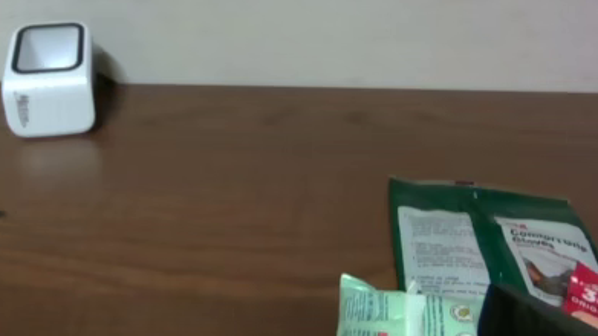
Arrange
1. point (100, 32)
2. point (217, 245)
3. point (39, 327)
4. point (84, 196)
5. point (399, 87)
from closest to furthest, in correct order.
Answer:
point (39, 327)
point (217, 245)
point (84, 196)
point (100, 32)
point (399, 87)

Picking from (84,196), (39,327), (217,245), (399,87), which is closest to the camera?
(39,327)

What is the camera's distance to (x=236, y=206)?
0.402 m

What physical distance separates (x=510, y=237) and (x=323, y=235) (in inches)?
5.03

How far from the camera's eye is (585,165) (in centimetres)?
49.3

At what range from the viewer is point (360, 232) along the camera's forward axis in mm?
386

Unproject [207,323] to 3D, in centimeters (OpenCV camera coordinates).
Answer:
(-5.7, 9.5, 30.1)

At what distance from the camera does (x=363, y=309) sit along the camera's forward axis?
0.295 meters

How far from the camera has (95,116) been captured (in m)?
0.481

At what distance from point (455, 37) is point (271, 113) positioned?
0.229 m

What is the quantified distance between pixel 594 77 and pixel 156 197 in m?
0.527

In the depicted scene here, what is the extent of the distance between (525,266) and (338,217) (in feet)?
0.419

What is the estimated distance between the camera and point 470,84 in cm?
62.6

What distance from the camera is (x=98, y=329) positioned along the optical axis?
0.288 metres

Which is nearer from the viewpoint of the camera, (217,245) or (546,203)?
(217,245)

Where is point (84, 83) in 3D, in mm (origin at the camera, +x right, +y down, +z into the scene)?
(-207, -82, 454)

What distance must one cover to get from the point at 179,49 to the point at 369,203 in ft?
1.012

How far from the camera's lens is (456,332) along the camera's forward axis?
27.3cm

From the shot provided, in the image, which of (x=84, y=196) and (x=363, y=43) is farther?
(x=363, y=43)

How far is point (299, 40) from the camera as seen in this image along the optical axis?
1.912ft

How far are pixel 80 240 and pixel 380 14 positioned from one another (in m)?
0.404

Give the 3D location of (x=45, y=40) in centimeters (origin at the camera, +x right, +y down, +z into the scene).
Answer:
(-26.6, -13.5, 48.4)

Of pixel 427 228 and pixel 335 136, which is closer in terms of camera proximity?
pixel 427 228
